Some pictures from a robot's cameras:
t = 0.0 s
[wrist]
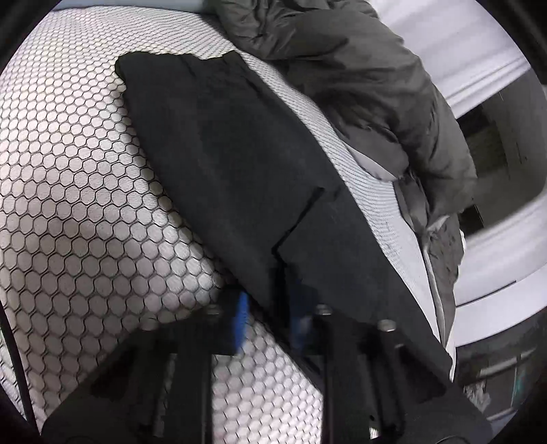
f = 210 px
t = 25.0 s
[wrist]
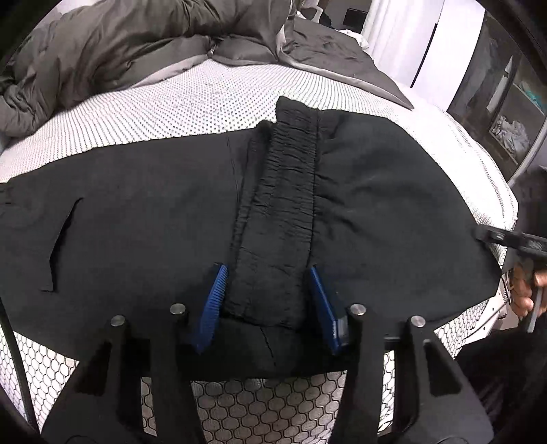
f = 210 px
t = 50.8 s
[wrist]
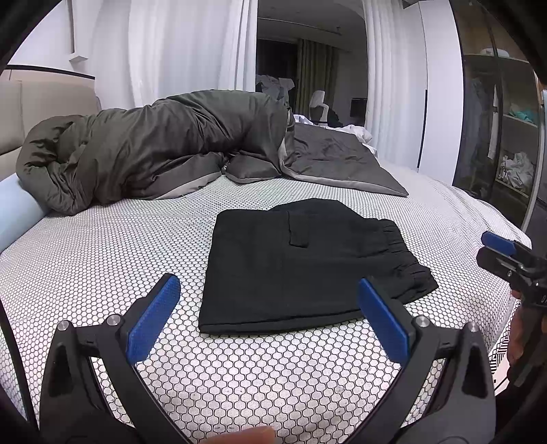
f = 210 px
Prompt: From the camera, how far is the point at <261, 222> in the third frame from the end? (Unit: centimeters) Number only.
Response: 14.0

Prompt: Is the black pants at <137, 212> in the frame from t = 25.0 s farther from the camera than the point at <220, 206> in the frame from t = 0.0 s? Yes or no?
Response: yes

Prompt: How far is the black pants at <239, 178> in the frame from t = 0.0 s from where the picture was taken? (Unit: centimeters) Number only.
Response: 13.9

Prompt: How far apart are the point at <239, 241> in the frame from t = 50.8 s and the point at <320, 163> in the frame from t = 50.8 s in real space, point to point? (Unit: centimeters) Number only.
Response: 66.0

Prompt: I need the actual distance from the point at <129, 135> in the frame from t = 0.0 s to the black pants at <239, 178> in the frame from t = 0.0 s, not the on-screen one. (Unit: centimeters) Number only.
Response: 8.1

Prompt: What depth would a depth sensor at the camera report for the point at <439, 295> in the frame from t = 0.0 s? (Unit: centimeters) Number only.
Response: 49.7

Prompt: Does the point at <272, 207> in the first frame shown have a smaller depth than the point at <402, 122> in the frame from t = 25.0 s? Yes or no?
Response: yes

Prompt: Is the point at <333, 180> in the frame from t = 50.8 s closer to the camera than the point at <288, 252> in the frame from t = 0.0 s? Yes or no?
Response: no

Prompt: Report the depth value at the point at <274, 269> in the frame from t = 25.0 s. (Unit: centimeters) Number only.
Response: 12.7

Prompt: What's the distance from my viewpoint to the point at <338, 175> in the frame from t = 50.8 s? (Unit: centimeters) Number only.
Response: 77.4

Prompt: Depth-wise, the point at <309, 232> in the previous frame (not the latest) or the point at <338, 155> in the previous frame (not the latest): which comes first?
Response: point at <309, 232> in the previous frame (not the latest)

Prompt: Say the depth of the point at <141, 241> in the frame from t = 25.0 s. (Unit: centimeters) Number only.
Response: 14.1

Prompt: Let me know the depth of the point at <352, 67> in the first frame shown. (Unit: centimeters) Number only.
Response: 28.6

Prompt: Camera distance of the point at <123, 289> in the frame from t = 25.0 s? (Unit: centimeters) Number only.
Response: 11.7

